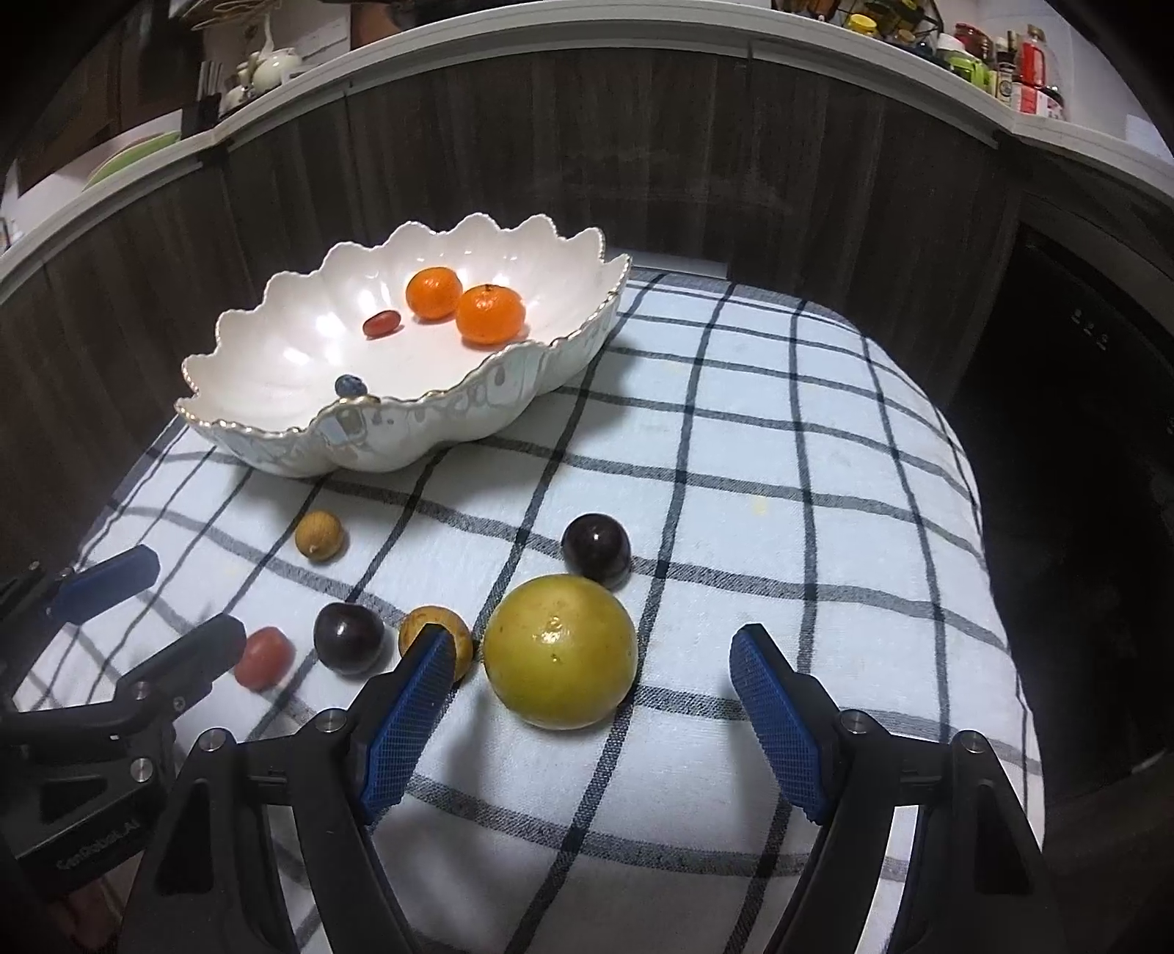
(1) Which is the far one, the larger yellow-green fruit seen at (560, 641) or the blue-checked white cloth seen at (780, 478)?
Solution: blue-checked white cloth
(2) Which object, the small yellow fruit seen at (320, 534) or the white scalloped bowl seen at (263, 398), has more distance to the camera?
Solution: white scalloped bowl
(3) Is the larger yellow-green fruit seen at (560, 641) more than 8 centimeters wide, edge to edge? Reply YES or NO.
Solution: NO
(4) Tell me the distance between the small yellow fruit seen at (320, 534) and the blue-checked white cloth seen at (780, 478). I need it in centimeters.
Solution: 21.4
